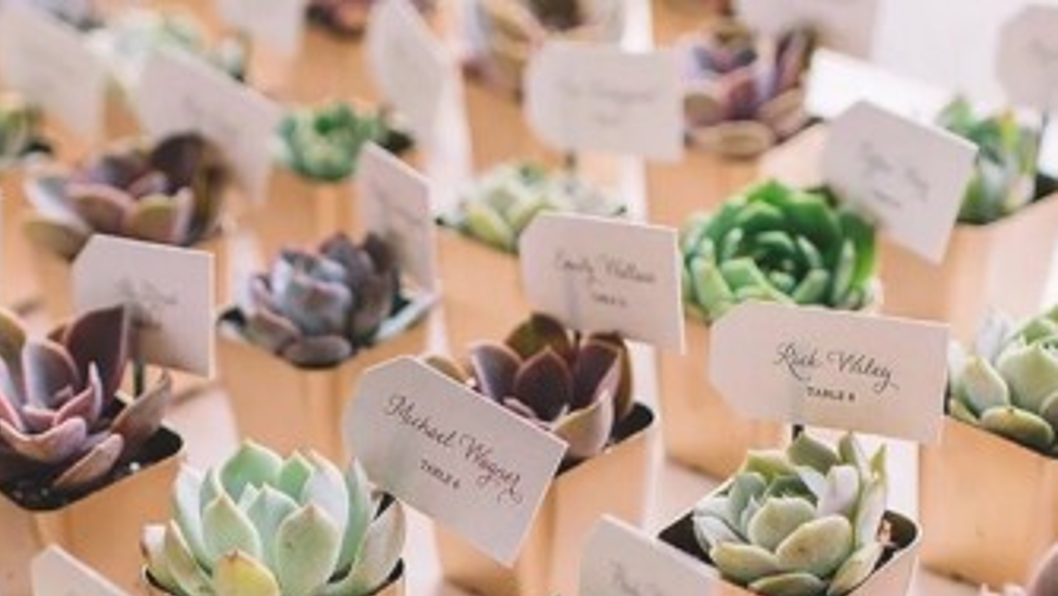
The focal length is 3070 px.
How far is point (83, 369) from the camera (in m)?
0.80
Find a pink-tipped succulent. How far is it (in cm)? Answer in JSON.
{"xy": [45, 404], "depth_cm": 78.4}
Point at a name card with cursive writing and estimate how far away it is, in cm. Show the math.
Pixel: (834, 369)
Edges: (714, 350), (945, 385)
Size in the image = √((945 - 714)² + (385 - 350)²) = 234 px
Actual size ≈ 5.6 cm
Distance from the camera = focal length · actual size / size in the image = 3070 · 5.6 / 234 = 73.5 cm
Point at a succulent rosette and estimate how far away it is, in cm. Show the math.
Pixel: (777, 252)
Edges: (682, 258), (875, 248)
Size in the image = √((875 - 682)² + (258 - 248)²) = 193 px
Actual size ≈ 5.1 cm
Distance from the camera = focal length · actual size / size in the image = 3070 · 5.1 / 193 = 81.1 cm
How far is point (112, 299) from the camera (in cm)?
80.9
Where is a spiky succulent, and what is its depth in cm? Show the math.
Pixel: (274, 543)
Edges: (144, 550), (403, 534)
Size in the image = √((403 - 144)² + (550 - 534)²) = 259 px
Actual size ≈ 6.0 cm
Distance from the camera = focal length · actual size / size in the image = 3070 · 6.0 / 259 = 71.1 cm
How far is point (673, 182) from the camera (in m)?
0.91
